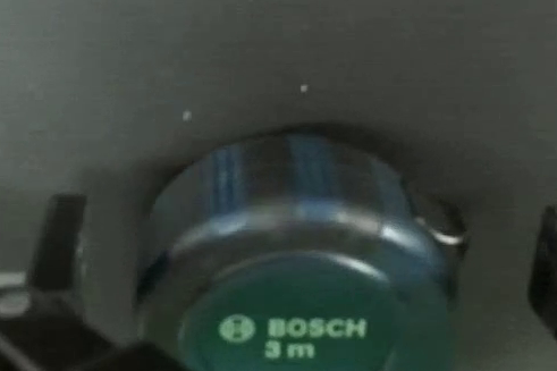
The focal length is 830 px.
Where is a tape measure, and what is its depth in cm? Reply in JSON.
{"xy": [298, 252], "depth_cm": 14.3}
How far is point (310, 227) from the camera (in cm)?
14.2
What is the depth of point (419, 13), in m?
0.159
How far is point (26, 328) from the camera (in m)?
0.110
